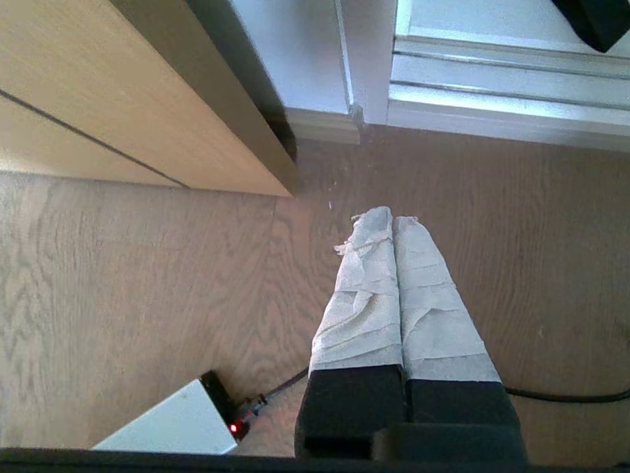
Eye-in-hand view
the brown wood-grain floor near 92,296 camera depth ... 62.1 cm.
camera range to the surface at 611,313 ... 54.4 cm.
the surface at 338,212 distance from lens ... 60.2 cm.
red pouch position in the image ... Not in the image.
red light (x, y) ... 234,428
